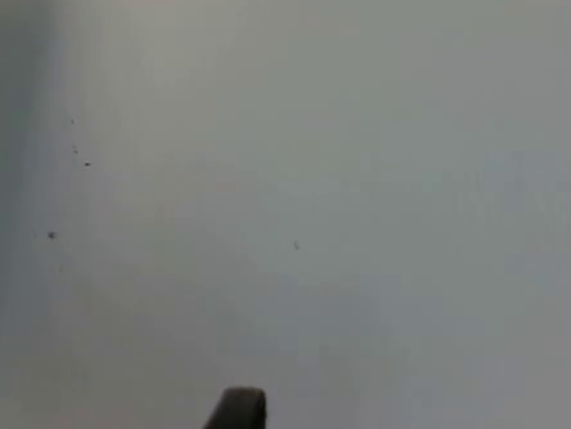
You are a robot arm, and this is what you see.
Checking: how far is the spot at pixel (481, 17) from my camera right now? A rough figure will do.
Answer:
520 mm.
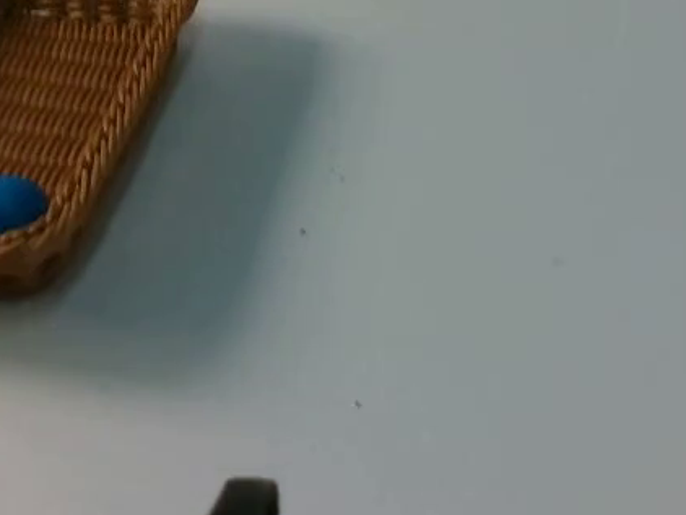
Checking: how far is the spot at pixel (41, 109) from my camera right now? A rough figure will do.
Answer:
574 mm.
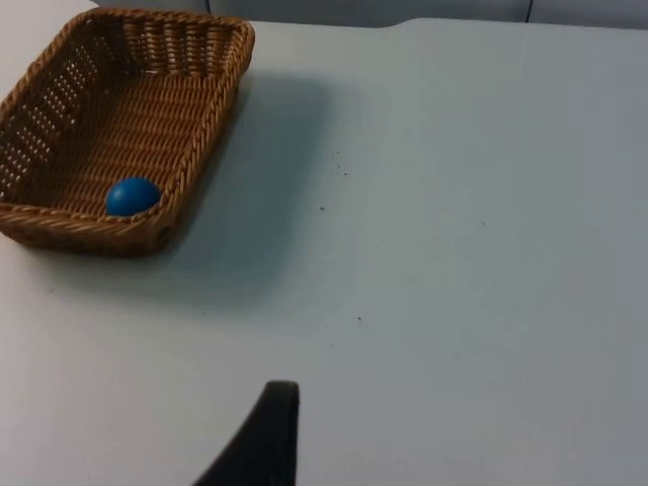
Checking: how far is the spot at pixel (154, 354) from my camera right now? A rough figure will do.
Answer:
429 mm.
